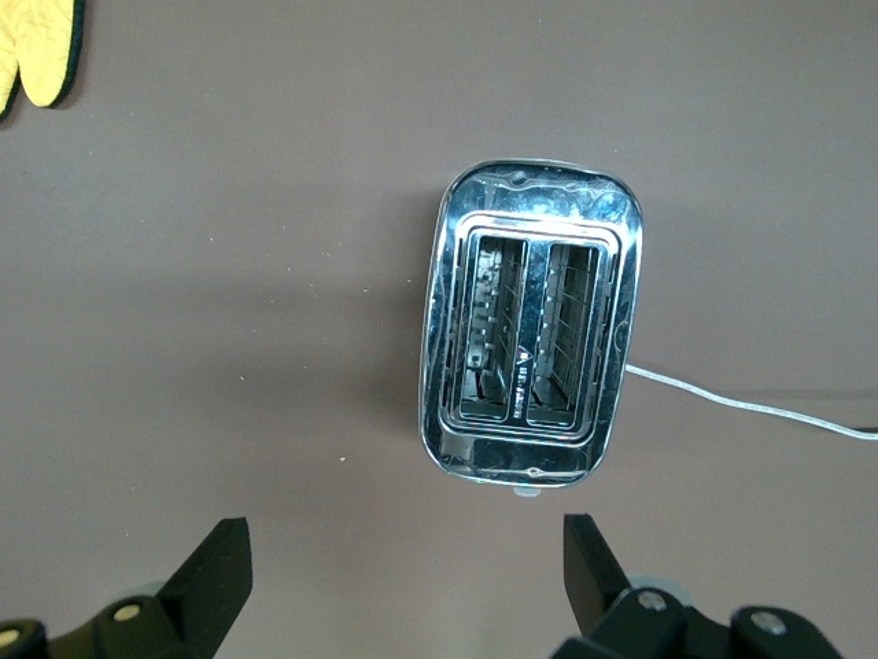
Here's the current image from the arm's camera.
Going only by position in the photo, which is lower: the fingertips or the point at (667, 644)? The point at (667, 644)
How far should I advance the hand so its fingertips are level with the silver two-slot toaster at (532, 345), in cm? Roughly 23.7 cm
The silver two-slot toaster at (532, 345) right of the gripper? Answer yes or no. Yes
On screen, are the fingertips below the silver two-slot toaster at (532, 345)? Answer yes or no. Yes
